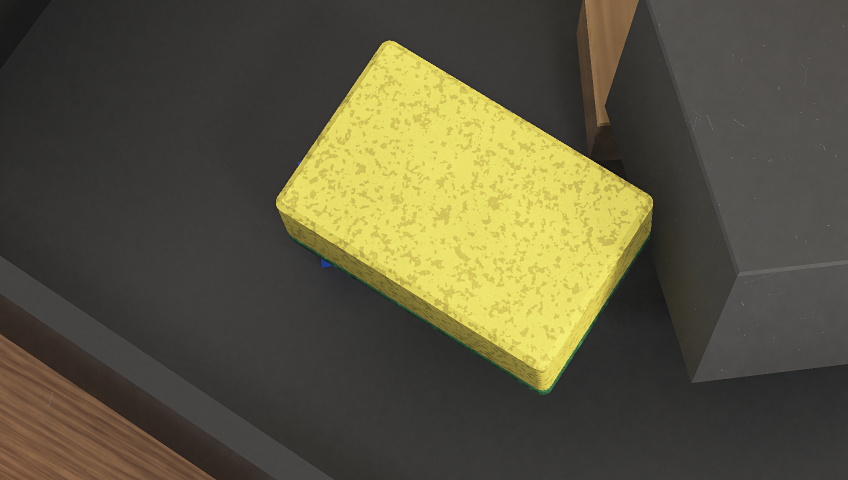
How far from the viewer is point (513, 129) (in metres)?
0.77

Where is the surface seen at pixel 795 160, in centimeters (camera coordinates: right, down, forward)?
(10.5, -2.2, 75.8)

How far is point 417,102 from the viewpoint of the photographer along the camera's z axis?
778mm

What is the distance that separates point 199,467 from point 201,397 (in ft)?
0.38

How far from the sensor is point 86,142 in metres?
0.88

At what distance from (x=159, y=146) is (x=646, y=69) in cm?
17.9

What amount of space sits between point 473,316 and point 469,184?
3.9 cm

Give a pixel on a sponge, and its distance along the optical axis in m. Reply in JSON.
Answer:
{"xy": [466, 216], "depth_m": 0.768}

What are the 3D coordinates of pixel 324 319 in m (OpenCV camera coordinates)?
(-0.032, 0.026, 0.869)

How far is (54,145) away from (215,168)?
2.11 inches

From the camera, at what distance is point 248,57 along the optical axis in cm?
88.9

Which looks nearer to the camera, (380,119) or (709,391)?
(380,119)

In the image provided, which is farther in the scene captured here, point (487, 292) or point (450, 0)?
point (450, 0)

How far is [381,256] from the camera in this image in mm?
767

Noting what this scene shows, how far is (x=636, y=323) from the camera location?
869mm

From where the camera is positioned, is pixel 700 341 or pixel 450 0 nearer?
pixel 700 341

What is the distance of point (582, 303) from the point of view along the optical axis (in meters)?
0.76

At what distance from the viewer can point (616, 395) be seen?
863mm
